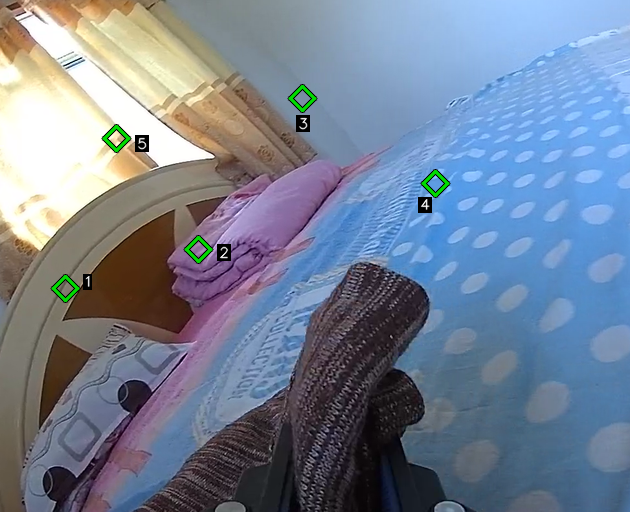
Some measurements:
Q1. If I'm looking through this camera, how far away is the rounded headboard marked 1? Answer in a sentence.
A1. It's about 42.6 inches away.

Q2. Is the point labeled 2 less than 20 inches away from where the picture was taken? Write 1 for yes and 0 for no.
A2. 0

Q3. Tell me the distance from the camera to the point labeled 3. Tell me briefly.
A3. Depth: 90.8 inches.

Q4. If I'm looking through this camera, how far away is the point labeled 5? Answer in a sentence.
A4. The point labeled 5 sits about 54.8 inches away.

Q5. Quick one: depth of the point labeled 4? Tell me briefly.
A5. 25.4 inches or so.

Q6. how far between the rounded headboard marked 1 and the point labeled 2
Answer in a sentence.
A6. I get 18.1 inches.

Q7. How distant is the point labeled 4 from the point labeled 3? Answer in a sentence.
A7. They're about 74.1 inches apart.

